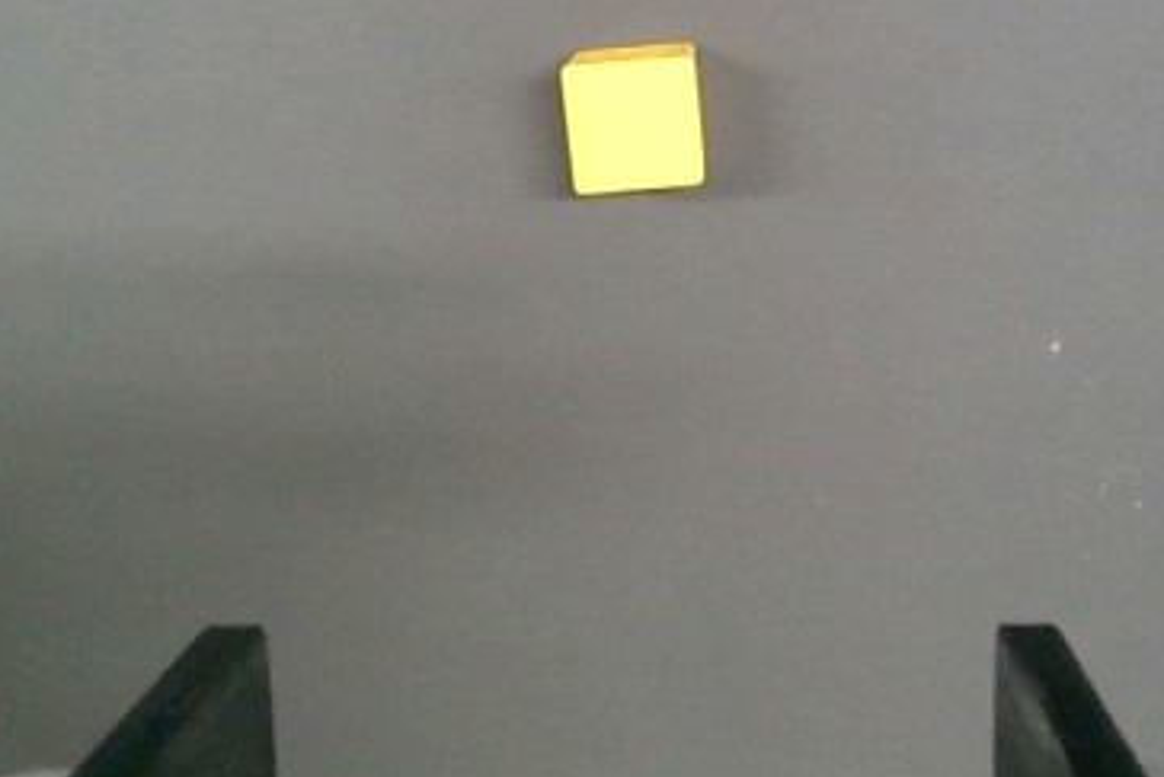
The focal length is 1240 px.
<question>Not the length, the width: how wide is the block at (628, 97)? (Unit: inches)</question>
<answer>Maybe 2.0 inches.</answer>
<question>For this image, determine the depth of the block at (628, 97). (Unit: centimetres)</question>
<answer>Estimated at 47.2 centimetres.</answer>
